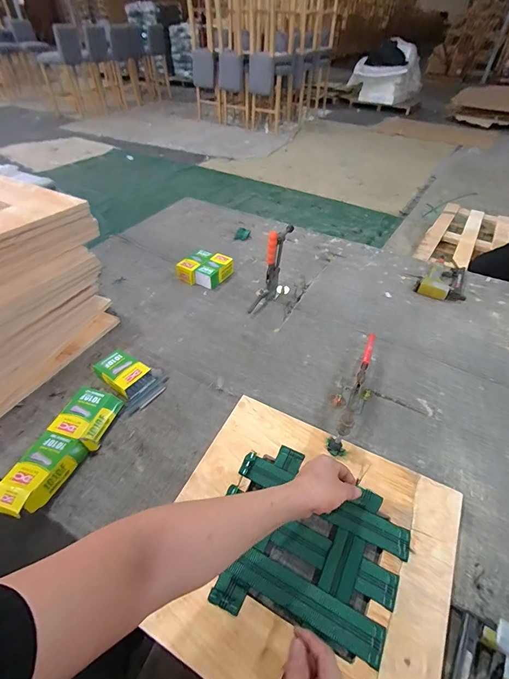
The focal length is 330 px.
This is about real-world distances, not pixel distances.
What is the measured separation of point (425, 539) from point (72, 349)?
0.829 meters

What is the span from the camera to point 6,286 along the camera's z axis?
2.111ft

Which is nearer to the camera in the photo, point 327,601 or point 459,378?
point 327,601

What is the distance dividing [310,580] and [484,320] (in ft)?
2.742

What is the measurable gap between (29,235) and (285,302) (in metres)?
0.636

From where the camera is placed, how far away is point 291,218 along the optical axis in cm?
262.1

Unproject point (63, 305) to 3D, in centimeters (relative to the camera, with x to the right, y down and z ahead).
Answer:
(-43.8, -7.8, 76.4)

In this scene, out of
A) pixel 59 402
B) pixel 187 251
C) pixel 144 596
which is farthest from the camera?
pixel 187 251

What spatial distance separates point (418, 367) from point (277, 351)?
348 mm

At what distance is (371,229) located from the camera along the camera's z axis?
249.0cm

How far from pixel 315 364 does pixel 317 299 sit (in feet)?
0.875

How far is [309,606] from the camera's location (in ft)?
1.533

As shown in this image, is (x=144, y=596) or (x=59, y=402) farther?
(x=59, y=402)

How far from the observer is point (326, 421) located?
70.4cm

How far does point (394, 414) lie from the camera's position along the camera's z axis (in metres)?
0.726

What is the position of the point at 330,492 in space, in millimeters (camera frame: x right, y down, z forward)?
(110, 223, 487)

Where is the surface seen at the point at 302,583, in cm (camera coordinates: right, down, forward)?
(7.0, 35.5, 48.8)

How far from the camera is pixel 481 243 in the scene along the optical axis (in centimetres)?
224.8

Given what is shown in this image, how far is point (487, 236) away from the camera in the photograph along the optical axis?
2286mm

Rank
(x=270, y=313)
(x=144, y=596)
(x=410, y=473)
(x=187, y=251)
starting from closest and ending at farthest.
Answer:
1. (x=144, y=596)
2. (x=410, y=473)
3. (x=270, y=313)
4. (x=187, y=251)

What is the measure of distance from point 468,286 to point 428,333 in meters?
0.302

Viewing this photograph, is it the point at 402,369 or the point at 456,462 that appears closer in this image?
the point at 456,462

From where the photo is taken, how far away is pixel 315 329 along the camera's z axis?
91.4cm
